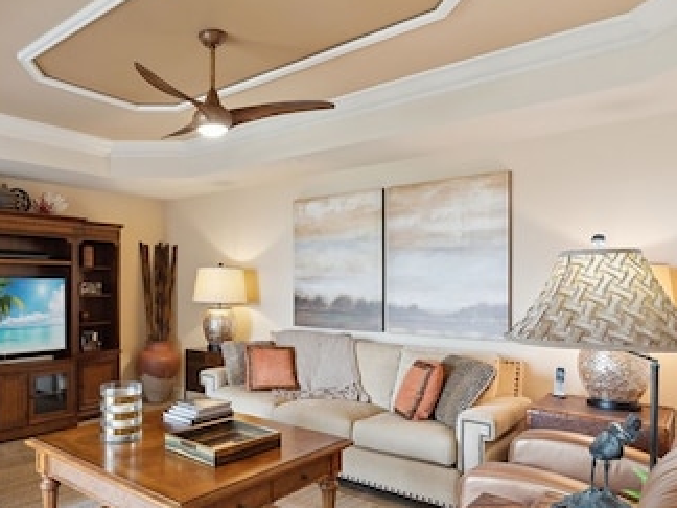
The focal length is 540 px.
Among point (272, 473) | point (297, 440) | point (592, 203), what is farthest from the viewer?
point (592, 203)

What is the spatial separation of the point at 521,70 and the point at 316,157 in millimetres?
1452

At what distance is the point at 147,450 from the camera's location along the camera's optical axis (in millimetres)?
2284

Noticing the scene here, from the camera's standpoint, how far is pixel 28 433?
158 inches

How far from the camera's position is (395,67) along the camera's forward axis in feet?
11.3

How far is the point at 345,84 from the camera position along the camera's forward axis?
3.63 metres

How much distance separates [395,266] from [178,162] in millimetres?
2072

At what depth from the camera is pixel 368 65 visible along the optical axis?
3.38 m

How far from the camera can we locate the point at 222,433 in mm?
2442

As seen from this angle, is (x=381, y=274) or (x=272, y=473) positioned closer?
(x=272, y=473)

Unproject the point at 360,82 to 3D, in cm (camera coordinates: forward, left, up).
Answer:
(362, -9, 108)

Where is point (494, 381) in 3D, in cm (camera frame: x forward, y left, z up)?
(355, -89, -79)

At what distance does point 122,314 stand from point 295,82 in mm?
3218

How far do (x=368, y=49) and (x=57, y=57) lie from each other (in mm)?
1761

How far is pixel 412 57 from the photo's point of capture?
3.31 m

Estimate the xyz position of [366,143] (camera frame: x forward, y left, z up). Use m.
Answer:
(3.89, -0.14, 0.75)

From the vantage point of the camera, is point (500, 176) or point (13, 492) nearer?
point (13, 492)

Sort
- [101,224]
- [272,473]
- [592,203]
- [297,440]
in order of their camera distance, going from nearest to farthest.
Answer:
[272,473] < [297,440] < [592,203] < [101,224]

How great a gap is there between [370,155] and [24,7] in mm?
2544

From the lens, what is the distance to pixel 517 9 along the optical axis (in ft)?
9.43

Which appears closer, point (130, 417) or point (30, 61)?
point (130, 417)

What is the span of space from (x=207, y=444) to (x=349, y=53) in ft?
7.37

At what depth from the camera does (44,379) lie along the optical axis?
424 cm
